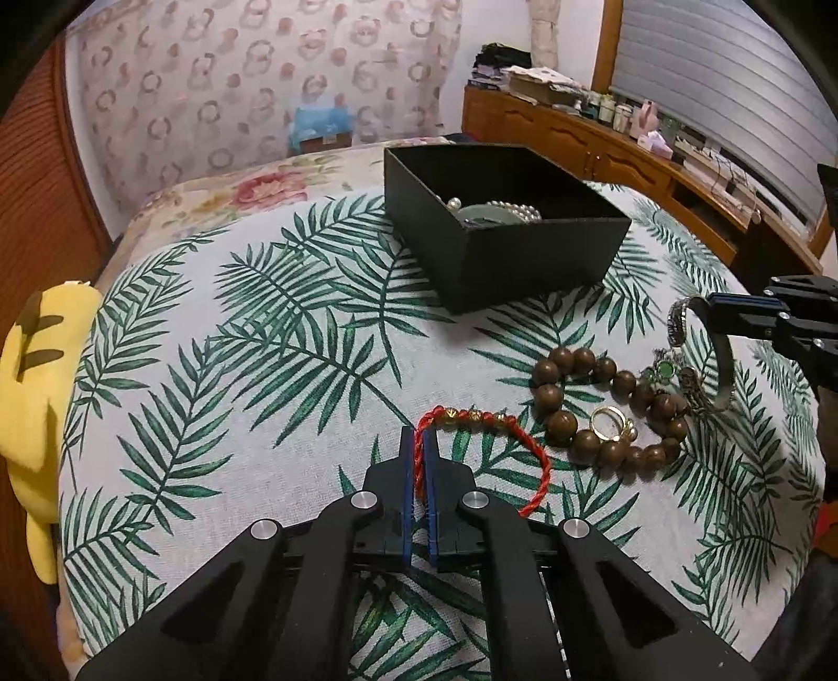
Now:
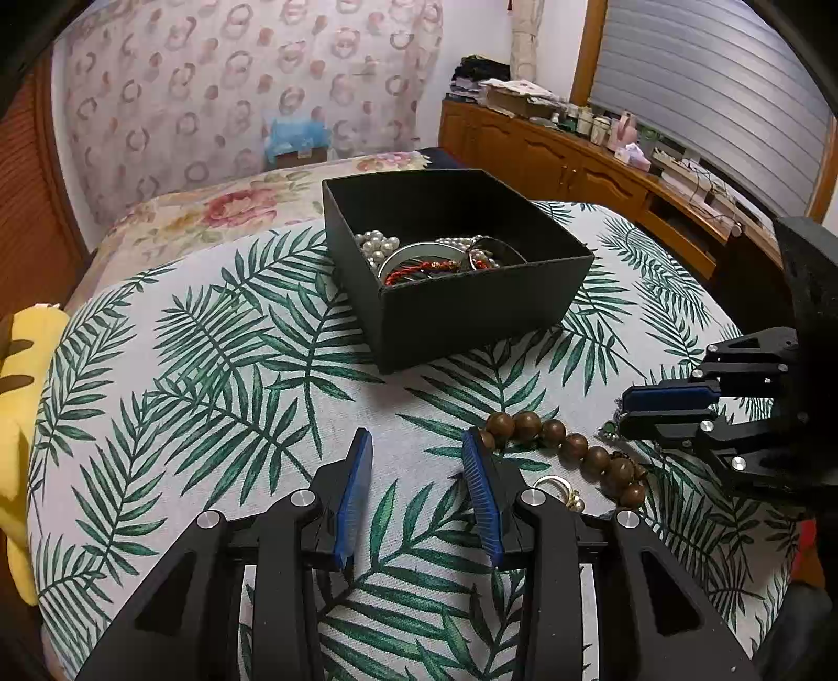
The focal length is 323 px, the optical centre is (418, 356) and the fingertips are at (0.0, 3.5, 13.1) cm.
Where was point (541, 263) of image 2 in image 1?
[588, 220]
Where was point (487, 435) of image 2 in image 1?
[552, 365]
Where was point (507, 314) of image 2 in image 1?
[560, 266]
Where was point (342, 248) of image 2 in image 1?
[409, 205]
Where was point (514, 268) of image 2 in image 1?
[567, 223]
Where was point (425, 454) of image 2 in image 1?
[497, 383]
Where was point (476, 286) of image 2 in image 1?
[538, 235]
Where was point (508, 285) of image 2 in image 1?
[562, 238]
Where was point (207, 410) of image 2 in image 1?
[279, 349]
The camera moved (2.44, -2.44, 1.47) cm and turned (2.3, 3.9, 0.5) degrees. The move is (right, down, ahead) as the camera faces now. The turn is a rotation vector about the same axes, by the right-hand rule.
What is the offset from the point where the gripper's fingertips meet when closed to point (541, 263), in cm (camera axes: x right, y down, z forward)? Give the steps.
Same point in image 1: (588, 220)
Lens distortion: too large to triangulate
Estimated depth ≈ 14.1 cm
Right of the camera ≈ 5.8 cm
Down from the camera ≈ -4.4 cm
From the fingertips = (right, down, depth) - fingertips = (5.8, -4.4, 14.1) - (0.0, 3.5, 13.1) = (5.8, -7.9, 1.0) cm
Would the fingertips close on that exact spot? no
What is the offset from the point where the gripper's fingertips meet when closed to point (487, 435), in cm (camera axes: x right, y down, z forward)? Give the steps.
Same point in image 1: (552, 365)
Lens distortion: small
Corrected for the turn = (552, 365) rotated by (-2.3, -3.9, -0.5) degrees = (527, 377)
Shift in y = 377 - 435 = -58 px
Pixels from centre = 377 - 356 = 21 px
Depth = (focal length * move down - pixels from centre * move ahead) / shift = (323 * (-2.44) - 21 * 1.47) / (-58) = (-788.12 - 30.87) / (-58) = -818.99 / (-58) = 14.1 cm
Right of the camera ≈ 3.1 cm
Down from the camera ≈ 3.6 cm
From the fingertips = (right, down, depth) - fingertips = (3.1, 3.6, 14.1) - (0.0, 3.5, 13.1) = (3.1, 0.1, 1.0) cm
Would the fingertips close on that exact spot? maybe
